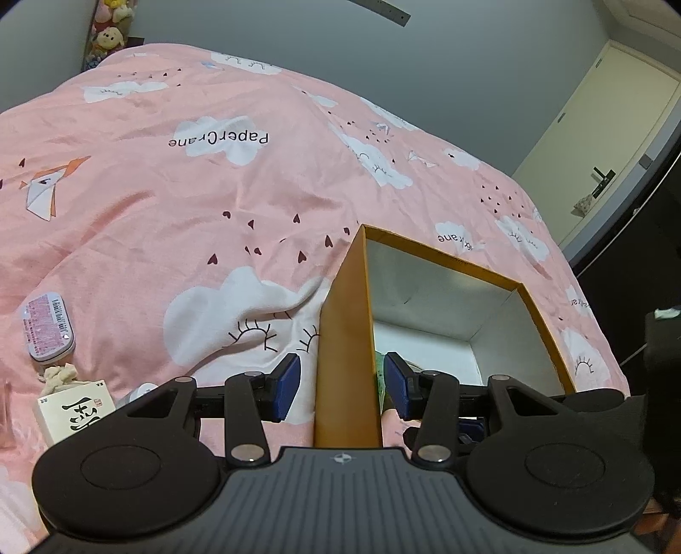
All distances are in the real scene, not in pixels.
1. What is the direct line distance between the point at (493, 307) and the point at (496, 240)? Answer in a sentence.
As the crow flies, the point at (493, 307) to the point at (496, 240) is 45.9 centimeters.
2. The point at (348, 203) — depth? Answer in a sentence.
The point at (348, 203) lies at roughly 49.6 centimeters from the camera.
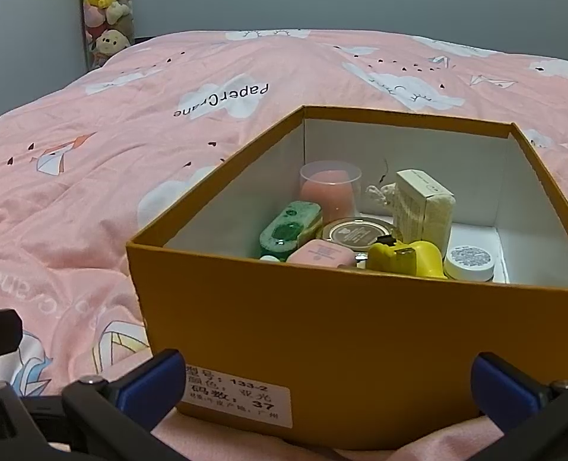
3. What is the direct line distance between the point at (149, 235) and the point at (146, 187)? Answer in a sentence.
As the crow flies, the point at (149, 235) to the point at (146, 187) is 27.2 centimeters.
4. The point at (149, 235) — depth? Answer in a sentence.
The point at (149, 235) lies at roughly 20.9 centimeters from the camera.
